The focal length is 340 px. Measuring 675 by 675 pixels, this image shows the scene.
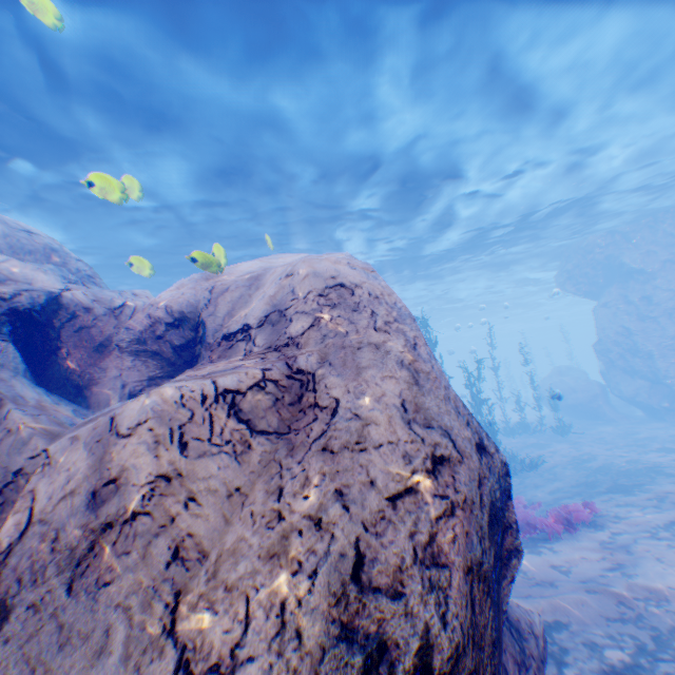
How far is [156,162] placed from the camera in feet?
39.2

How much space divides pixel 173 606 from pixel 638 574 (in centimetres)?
801

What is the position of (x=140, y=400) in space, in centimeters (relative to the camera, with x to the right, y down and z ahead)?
(-164, 52, 282)

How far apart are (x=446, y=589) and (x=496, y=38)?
1246 centimetres

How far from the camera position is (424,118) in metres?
11.5

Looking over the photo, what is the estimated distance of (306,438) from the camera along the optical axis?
2846 mm

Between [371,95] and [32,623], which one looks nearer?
[32,623]

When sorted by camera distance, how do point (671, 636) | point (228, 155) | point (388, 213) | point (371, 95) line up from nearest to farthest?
point (671, 636) → point (371, 95) → point (228, 155) → point (388, 213)

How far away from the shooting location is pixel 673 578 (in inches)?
230

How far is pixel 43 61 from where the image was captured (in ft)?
27.0

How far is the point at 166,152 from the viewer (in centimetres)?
1153

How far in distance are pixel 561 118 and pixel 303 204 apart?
10.5 metres

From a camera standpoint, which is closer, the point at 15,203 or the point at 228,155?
the point at 228,155

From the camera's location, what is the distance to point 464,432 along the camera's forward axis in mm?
3068

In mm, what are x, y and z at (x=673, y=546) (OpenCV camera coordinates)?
(6761, 4214, 6793)

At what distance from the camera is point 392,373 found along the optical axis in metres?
3.20

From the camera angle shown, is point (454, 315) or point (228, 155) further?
point (454, 315)

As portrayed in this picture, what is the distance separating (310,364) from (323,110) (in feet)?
34.2

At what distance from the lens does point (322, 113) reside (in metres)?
10.8

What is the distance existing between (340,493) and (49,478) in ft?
7.70

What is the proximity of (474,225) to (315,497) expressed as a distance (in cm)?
2105

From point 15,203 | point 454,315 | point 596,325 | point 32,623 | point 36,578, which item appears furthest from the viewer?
point 454,315

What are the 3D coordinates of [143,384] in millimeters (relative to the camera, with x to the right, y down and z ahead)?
(-2921, 708, 5094)
